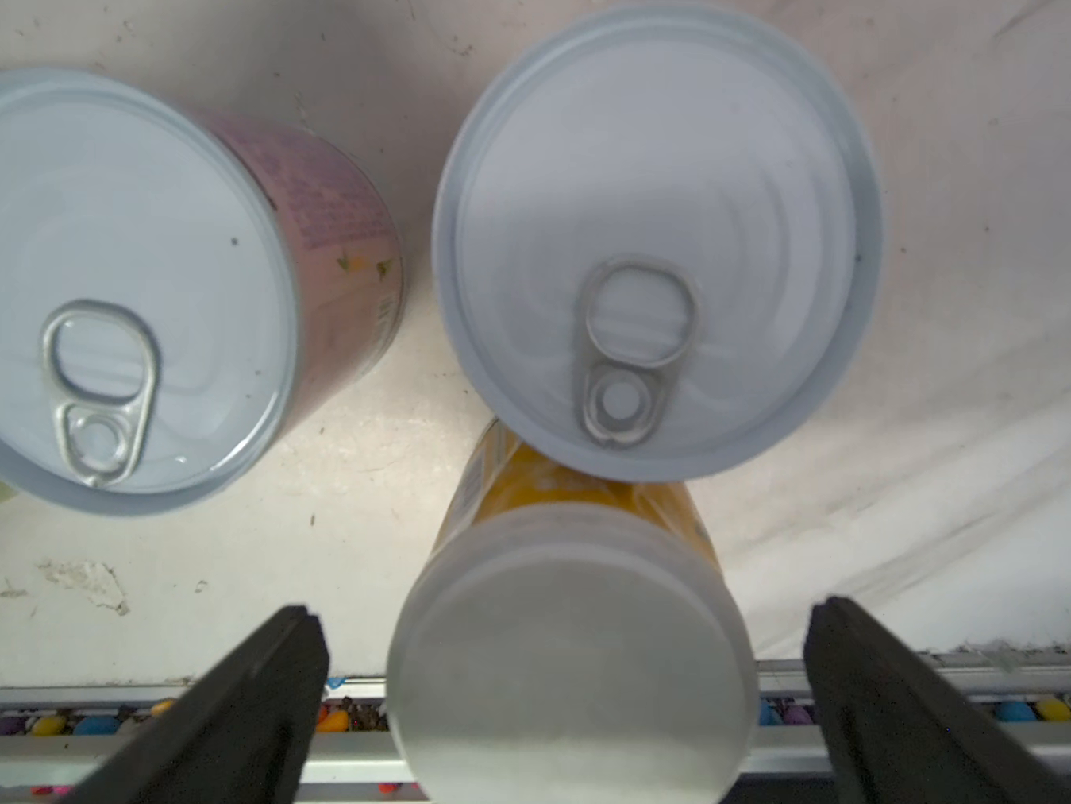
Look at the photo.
[request] Before the grasp: does the white-topped can seen at <657, 219> fit within a 1.4 inches grip aperture?
Options: No | Yes
[reply] No
[request] Estimate depth: the white-topped can seen at <657, 219>.
Options: 1.5 inches | 3.6 inches | 1.0 inches | 2.3 inches
[reply] 3.6 inches
